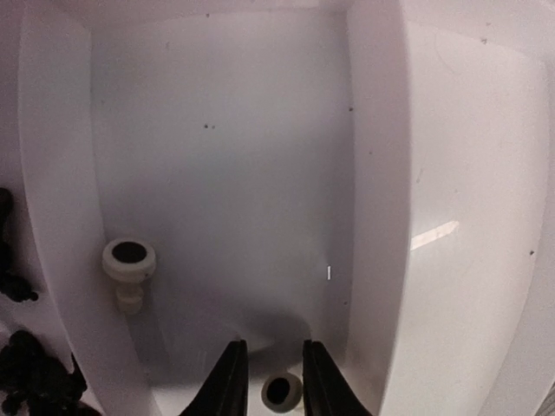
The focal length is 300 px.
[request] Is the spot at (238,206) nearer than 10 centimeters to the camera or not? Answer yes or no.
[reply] Yes.
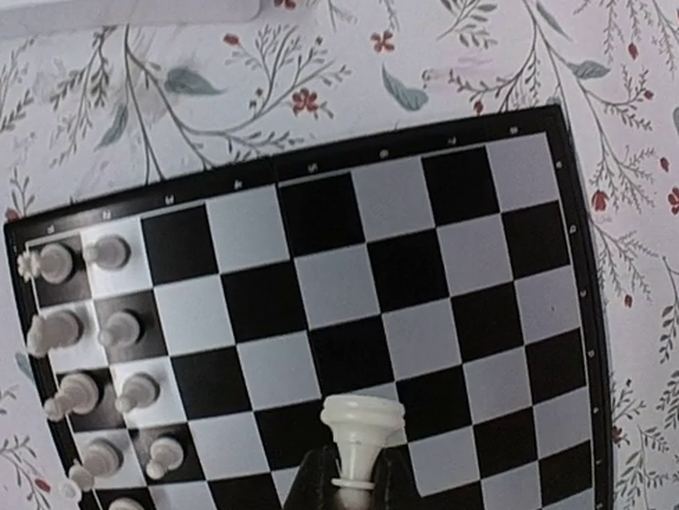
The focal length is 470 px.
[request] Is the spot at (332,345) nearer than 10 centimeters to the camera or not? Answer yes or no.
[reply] No.
